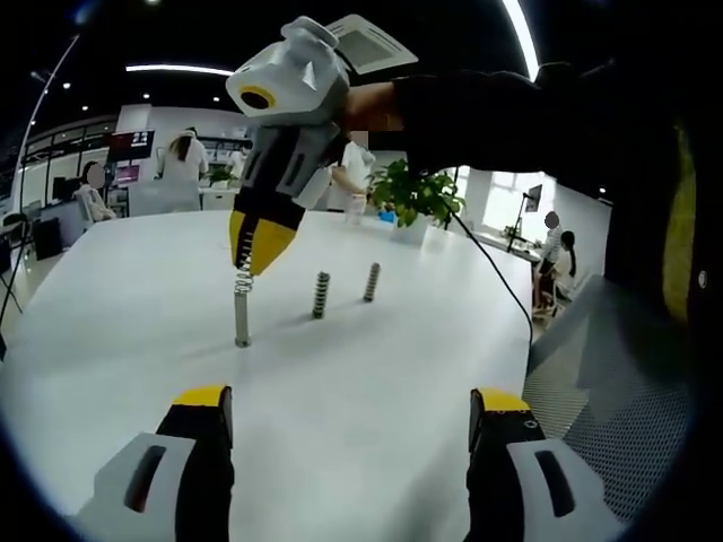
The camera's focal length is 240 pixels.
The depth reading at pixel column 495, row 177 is 167.7 in.
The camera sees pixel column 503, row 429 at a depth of 2.4 in.
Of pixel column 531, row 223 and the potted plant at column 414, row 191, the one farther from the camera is pixel column 531, row 223.
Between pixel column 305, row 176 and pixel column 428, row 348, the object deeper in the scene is pixel column 428, row 348.
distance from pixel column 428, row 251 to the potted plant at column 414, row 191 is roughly 9.1 in
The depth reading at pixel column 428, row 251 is 33.5 in.
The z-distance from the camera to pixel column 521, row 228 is 95.2 in.
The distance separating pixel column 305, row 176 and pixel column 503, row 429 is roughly 7.1 in.
